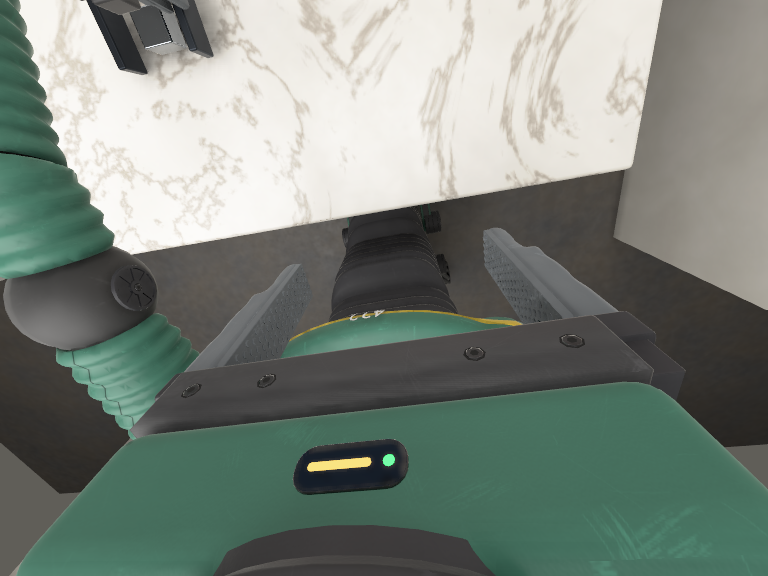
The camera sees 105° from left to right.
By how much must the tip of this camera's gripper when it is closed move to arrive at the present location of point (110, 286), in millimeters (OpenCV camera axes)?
(-222, 13, 51)

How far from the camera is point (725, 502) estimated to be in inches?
1.39

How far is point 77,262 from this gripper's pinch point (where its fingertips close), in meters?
0.245

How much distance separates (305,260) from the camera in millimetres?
1601

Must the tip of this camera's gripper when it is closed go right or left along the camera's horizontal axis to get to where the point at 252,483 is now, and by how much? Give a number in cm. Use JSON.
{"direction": "left", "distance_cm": 2.7}

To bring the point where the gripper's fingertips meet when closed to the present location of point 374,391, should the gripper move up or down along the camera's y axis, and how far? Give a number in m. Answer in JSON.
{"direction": "down", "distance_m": 0.036}

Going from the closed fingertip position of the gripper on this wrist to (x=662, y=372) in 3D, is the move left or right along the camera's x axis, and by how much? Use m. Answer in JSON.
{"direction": "right", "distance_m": 0.056}

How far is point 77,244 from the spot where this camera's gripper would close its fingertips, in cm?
24.0

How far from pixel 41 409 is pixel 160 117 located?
3.006m

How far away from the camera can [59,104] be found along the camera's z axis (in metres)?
0.553

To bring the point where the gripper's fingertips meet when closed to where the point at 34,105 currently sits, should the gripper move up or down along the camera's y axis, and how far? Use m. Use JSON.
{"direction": "up", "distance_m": 0.116}

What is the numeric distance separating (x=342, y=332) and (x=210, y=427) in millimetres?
383

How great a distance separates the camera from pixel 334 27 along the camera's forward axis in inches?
19.15

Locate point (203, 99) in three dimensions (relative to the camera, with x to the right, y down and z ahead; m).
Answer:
(-0.327, -0.342, 0.540)

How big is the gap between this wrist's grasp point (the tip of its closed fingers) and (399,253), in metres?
0.560

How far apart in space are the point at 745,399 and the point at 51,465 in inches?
209.12

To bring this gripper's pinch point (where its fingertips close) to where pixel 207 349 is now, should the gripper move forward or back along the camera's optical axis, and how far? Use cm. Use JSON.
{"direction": "back", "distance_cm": 7.1}

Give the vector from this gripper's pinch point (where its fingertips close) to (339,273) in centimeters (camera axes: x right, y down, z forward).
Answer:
(-12.0, -2.3, 58.2)

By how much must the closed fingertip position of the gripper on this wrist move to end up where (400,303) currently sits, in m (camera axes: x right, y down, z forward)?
(0.032, 0.049, 0.484)

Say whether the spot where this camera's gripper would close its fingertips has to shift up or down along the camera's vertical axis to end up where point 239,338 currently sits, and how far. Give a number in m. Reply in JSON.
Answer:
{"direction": "down", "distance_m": 0.034}
